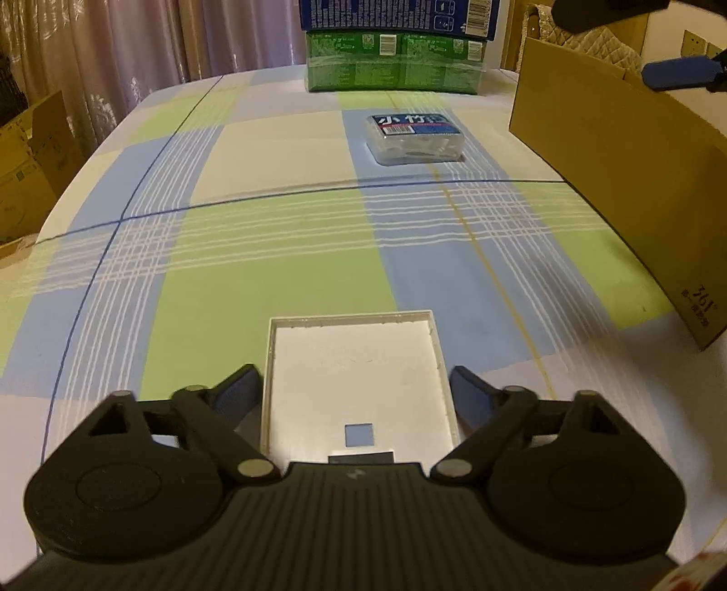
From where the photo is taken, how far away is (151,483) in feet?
0.158

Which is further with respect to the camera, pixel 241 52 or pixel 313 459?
pixel 241 52

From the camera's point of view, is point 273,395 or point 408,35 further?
point 408,35

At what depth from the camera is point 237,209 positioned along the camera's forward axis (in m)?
0.250

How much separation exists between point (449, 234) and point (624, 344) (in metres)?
0.147

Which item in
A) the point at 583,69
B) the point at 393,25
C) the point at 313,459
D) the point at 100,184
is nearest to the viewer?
the point at 313,459

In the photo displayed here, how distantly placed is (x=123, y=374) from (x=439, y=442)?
17.0 cm

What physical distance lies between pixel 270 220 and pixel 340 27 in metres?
0.317

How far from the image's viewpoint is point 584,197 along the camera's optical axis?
0.906 feet

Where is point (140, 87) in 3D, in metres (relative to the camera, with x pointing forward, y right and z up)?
(1.063, -0.944, 0.883)

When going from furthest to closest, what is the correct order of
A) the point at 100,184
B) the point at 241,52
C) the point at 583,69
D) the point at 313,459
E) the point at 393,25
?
1. the point at 241,52
2. the point at 393,25
3. the point at 100,184
4. the point at 583,69
5. the point at 313,459

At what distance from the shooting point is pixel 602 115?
211 mm

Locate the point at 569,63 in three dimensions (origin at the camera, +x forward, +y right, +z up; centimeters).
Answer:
(22.3, 20.5, 21.6)

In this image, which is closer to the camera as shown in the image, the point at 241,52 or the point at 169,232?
the point at 169,232

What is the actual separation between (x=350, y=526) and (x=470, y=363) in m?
0.134

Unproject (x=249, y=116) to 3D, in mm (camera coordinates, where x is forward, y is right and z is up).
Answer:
(374, -134, 218)

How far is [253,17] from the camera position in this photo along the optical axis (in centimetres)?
97.2

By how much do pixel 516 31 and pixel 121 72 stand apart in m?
1.490

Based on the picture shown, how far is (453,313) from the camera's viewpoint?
18.7 centimetres

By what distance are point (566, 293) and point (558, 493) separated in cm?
18.7

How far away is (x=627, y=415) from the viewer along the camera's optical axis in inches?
5.42

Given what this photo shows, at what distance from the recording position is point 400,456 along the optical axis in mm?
130

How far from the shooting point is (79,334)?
17.1cm
